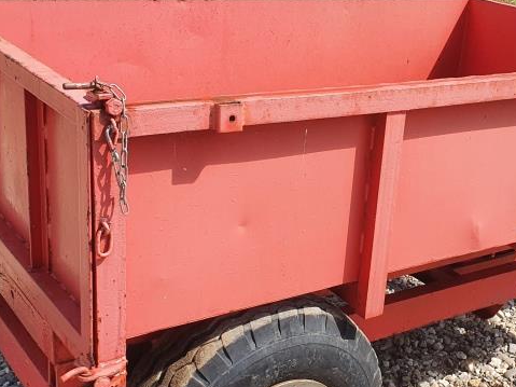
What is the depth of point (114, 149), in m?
1.454
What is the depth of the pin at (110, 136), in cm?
149.1
